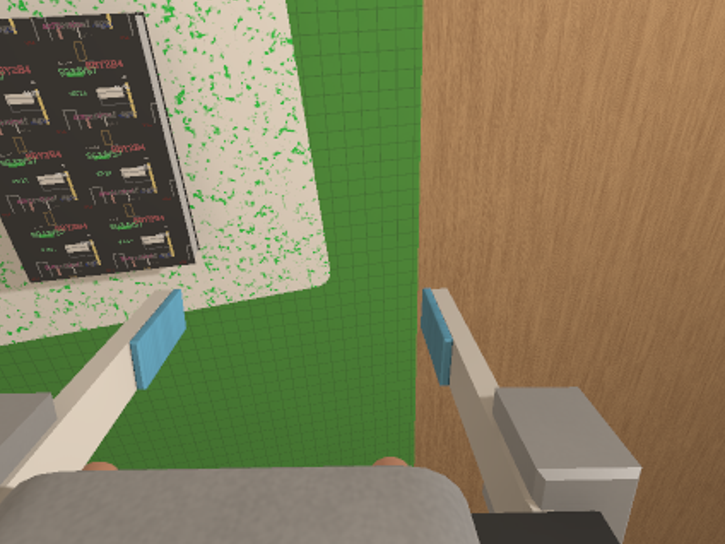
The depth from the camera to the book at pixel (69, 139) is 33.0 cm.
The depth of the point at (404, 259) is 47.8 cm.
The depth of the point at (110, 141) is 33.5 cm.
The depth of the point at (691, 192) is 157.3 cm.
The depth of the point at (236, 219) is 41.8 cm.
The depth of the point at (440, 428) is 202.2 cm.
